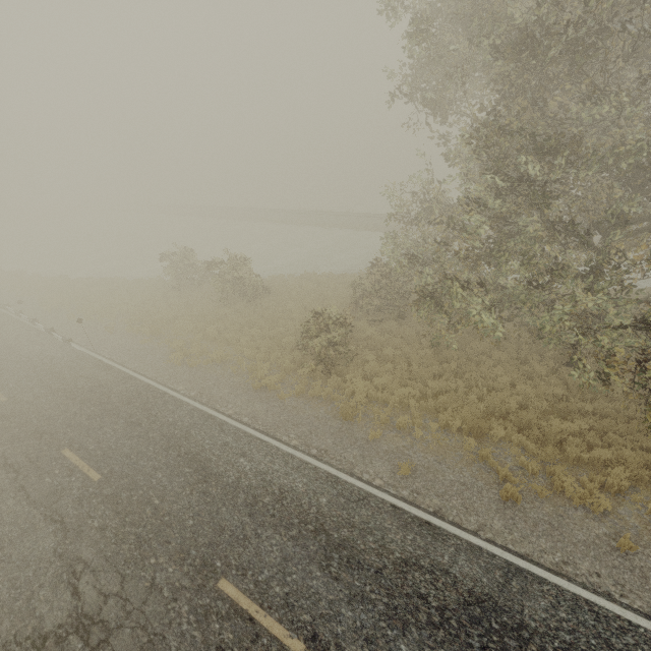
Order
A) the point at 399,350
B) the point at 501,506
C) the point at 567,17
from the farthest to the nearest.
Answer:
the point at 399,350 → the point at 501,506 → the point at 567,17

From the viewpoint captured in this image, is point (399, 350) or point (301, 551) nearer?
point (301, 551)

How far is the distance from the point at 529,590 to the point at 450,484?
8.70 ft

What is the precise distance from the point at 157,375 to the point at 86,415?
9.67 feet

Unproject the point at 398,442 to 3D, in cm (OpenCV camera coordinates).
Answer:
(232, 374, 1037)

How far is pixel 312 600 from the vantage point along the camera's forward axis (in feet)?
22.0

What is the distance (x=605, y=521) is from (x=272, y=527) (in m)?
8.13

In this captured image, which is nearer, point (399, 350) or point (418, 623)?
point (418, 623)

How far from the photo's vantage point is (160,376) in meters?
14.3

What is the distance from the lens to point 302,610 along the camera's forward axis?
6.57m

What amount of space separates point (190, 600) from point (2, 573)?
479 centimetres

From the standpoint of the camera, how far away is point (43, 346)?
1711 cm

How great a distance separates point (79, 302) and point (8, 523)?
56.9ft

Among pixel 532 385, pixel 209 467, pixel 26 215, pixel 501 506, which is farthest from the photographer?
pixel 26 215

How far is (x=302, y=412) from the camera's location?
38.9ft

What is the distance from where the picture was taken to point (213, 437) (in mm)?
10805

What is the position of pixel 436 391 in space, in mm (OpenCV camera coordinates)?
(4144, 2441, 12109)

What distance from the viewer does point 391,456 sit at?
32.7 feet

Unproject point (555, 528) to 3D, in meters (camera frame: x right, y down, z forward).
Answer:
(5.55, 4.89, 7.84)

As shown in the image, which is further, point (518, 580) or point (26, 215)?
point (26, 215)

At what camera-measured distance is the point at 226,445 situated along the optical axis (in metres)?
10.5

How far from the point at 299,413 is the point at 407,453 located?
3.97 m
